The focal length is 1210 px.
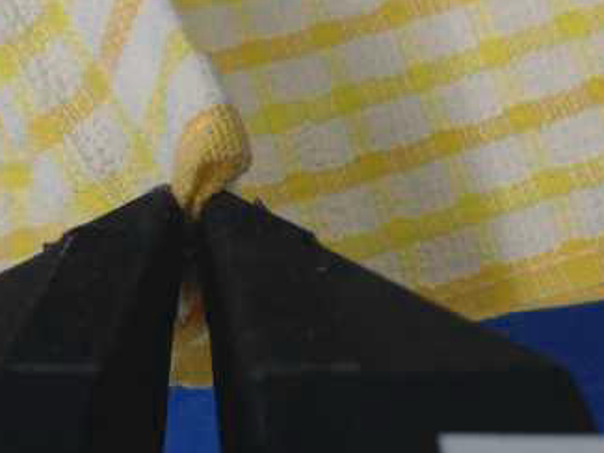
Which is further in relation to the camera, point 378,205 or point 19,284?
point 378,205

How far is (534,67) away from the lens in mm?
213

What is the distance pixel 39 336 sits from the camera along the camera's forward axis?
93mm

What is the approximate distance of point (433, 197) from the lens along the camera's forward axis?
0.207 metres

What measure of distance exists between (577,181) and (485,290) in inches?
0.96

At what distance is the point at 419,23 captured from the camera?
0.217m

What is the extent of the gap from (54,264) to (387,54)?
11.4cm

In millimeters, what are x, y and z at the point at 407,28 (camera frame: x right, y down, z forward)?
(19, -35, 217)

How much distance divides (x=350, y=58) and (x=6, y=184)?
0.215 ft

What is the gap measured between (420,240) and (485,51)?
37 millimetres

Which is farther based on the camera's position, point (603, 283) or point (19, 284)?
point (603, 283)

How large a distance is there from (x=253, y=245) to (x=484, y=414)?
4.4cm

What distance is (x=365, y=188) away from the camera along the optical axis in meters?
0.208

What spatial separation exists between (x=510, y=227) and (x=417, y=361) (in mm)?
118

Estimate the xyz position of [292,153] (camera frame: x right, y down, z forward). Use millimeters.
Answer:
(-2, -13, 209)

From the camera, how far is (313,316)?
3.94 inches

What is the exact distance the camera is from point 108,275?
0.110 m

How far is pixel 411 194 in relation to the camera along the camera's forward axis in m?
0.207

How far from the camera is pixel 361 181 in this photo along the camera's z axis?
20.8 centimetres

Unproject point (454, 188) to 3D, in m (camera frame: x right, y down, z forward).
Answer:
(0.026, -0.006, 0.207)

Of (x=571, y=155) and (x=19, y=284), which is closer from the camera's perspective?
(x=19, y=284)
